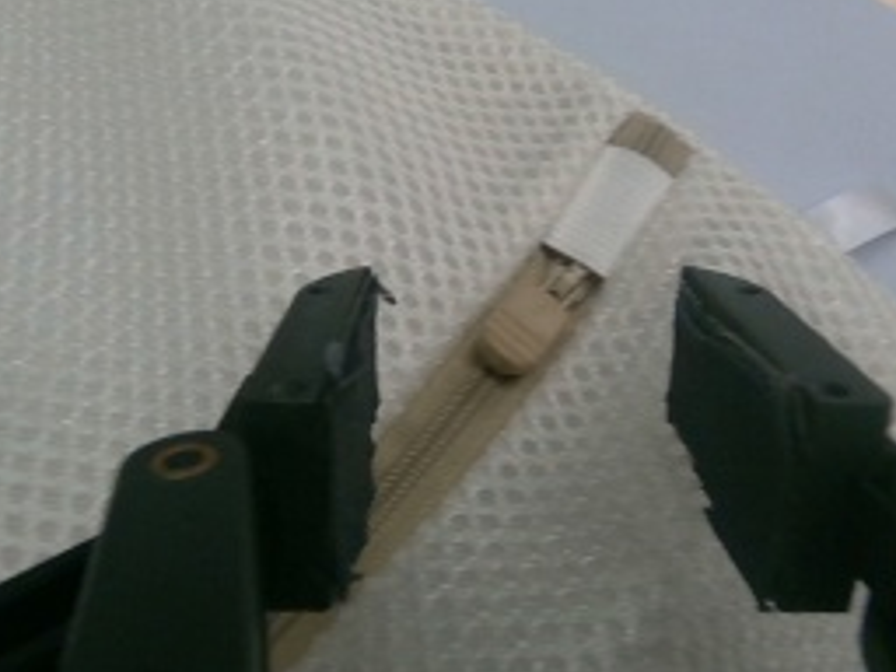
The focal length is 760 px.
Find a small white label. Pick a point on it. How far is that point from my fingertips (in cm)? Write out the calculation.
Where the fingertips would meet: pixel (520, 345), depth ≈ 11.2 cm
Small white label: pixel (855, 218), depth ≈ 14.6 cm
Ahead = object depth - fingertip depth = 14.6 - 11.2 = 3.4 cm
Right of the fingertips ≈ 6.8 cm
Down from the fingertips ≈ -2.2 cm
Straight-line distance = sqrt(ahead^2 + right^2 + down^2) = sqrt(3.4^2 + 6.8^2 + (-2.2)^2) = 7.9 cm
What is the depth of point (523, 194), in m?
0.131
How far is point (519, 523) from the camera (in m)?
0.088
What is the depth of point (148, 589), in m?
0.053
